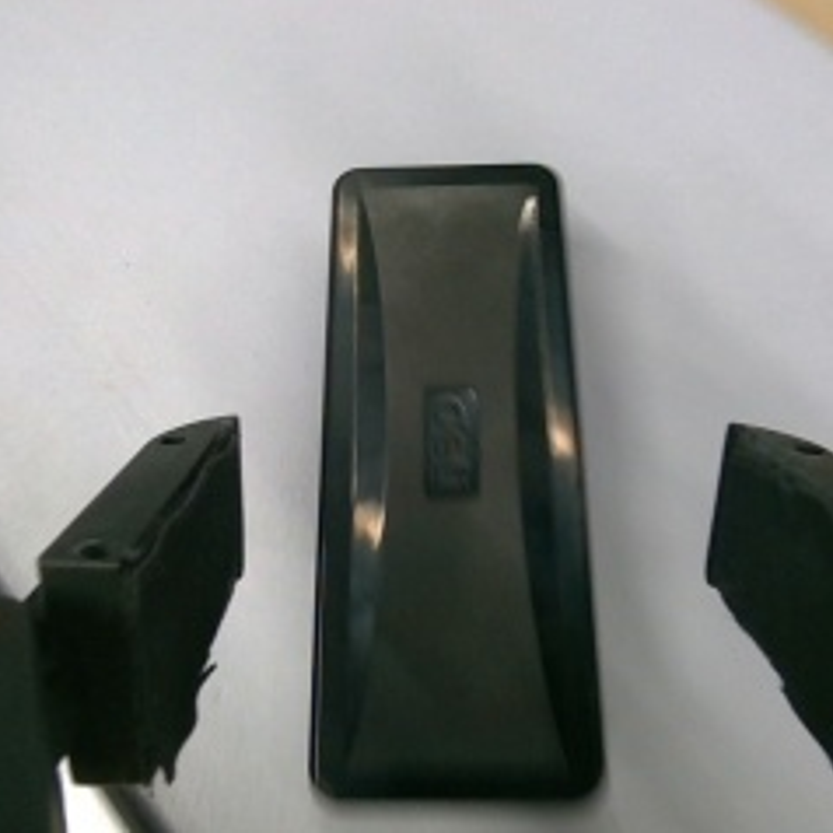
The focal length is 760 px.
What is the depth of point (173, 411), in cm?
17.4
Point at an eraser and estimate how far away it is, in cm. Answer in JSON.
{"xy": [456, 470], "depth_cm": 14.1}
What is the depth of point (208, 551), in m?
0.09
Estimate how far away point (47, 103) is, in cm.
20.5
